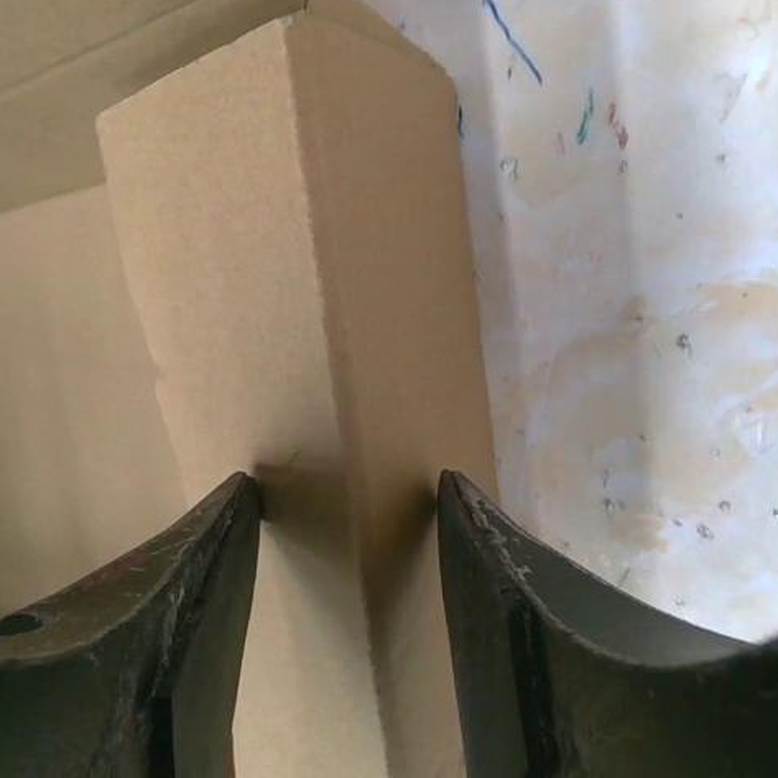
the plain brown corrugated cardboard box at x=267, y=244 side relative to gripper (left/right):
Left.
the plain brown corrugated cardboard box at x=267, y=244 ahead of fingertips along the gripper's pointing direction:
2.4 cm.
